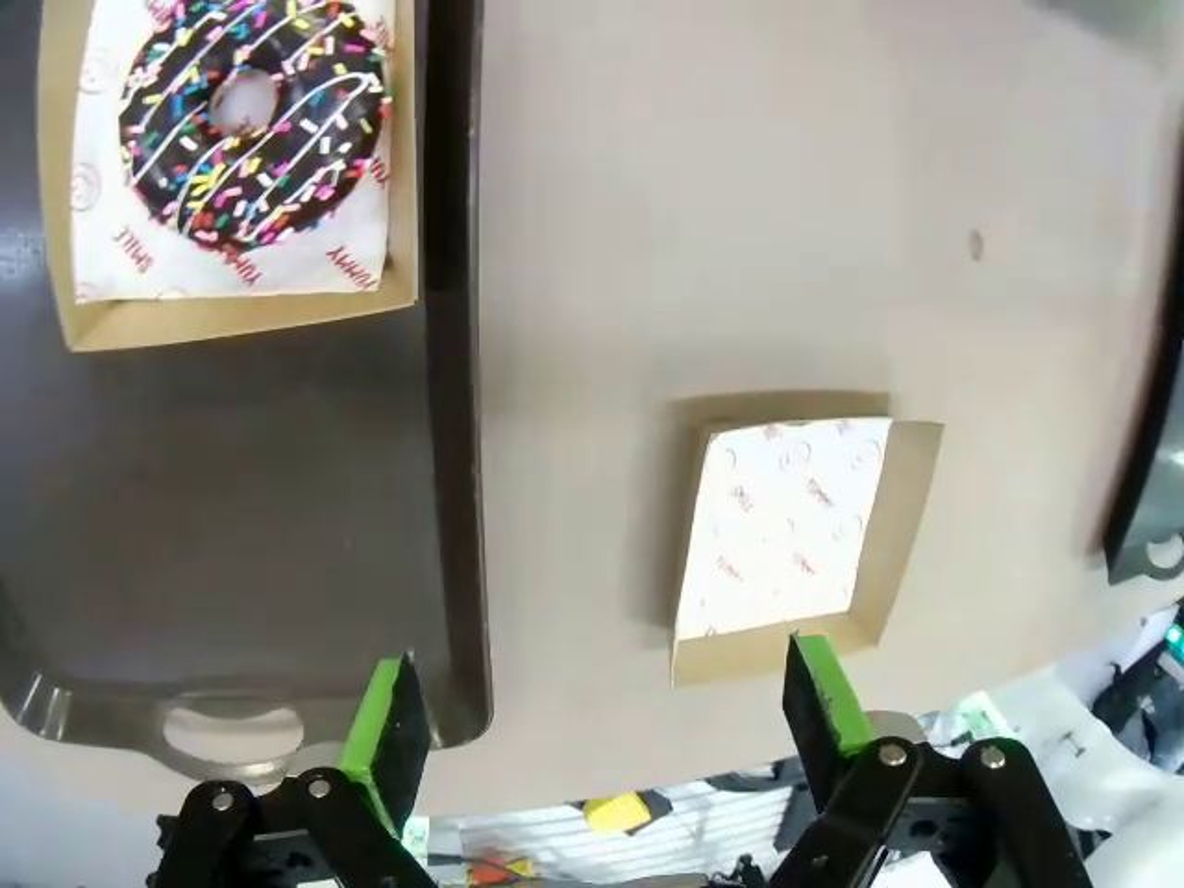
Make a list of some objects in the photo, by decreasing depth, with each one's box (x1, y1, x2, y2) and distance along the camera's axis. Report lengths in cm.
- yellow plastic object: [583, 792, 651, 832], 60.6 cm
- dark metal baking tray: [1103, 154, 1184, 585], 42.5 cm
- cardboard food tray: [672, 392, 944, 686], 33.5 cm
- white printed paper liner: [675, 418, 892, 638], 33.4 cm
- dark metal baking tray: [0, 0, 492, 781], 26.6 cm
- white printed paper liner: [70, 0, 394, 302], 18.7 cm
- chocolate sprinkle donut: [118, 0, 390, 253], 17.5 cm
- cardboard food tray: [37, 0, 420, 352], 15.6 cm

